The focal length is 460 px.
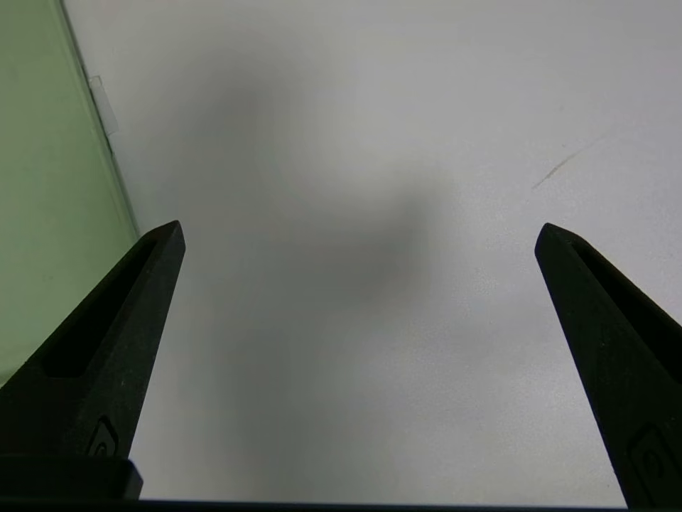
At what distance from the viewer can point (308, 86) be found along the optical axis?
0.221 metres

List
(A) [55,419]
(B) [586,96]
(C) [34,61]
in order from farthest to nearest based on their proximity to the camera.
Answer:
(C) [34,61]
(B) [586,96]
(A) [55,419]

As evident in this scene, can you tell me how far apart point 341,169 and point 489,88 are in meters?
0.076

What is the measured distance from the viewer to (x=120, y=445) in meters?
0.078

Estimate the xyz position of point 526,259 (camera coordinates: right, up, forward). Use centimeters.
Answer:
(8.4, -0.1, 21.4)

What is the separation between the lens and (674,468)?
0.068 meters

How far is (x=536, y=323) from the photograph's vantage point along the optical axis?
0.215m

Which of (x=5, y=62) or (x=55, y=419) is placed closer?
(x=55, y=419)

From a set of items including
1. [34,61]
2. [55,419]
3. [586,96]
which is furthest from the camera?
[34,61]

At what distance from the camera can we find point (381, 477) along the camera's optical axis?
9.02 inches

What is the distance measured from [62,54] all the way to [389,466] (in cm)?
27.0

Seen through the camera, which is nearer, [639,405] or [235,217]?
[639,405]

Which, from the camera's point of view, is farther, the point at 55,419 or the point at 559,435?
the point at 559,435

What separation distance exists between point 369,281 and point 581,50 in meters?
0.138

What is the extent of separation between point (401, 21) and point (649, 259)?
0.153m

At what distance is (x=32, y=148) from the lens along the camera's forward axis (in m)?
0.240

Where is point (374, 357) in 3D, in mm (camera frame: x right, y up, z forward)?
(16, -49, 226)

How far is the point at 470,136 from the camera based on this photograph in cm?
21.3

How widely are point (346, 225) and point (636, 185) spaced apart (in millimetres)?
128

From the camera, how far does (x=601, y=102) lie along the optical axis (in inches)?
8.10

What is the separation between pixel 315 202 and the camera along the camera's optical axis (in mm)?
224

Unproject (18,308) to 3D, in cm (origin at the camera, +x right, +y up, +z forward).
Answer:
(-18.1, -2.9, 24.7)

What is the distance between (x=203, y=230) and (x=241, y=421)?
10.1 cm
